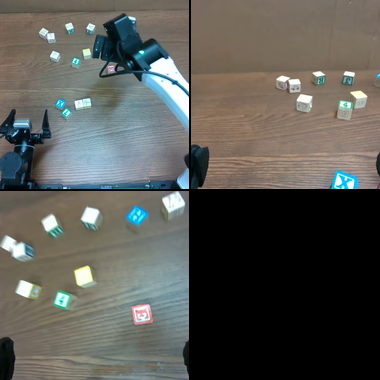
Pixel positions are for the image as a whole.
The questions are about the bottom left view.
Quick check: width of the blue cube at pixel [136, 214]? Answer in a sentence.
The physical width of the blue cube at pixel [136, 214] comes out to 1.3 inches.
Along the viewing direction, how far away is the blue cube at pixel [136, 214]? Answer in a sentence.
In this image, the depth of the blue cube at pixel [136, 214] is roughly 12.2 inches.
